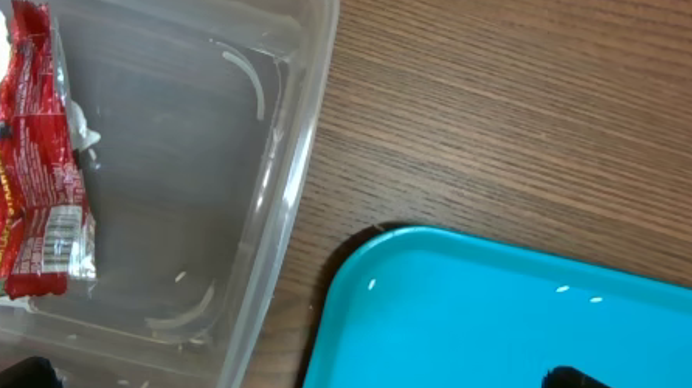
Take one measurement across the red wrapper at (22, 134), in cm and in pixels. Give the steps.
Real span ≈ 13.0 cm
Edges: (4, 295), (38, 5)
Span in the image = √((38 − 4)² + (295 − 5)²) = 292 px
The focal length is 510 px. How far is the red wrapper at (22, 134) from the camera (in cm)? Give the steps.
Distance = focal length × real span / span in the image = 510 × 13.0 / 292 = 22.7 cm
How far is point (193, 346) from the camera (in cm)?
27.0
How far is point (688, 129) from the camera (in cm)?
27.5
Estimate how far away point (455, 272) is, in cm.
27.0
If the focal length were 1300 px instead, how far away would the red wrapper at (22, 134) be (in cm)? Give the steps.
Distance = focal length × real span / span in the image = 1300 × 13.0 / 292 = 57.9 cm
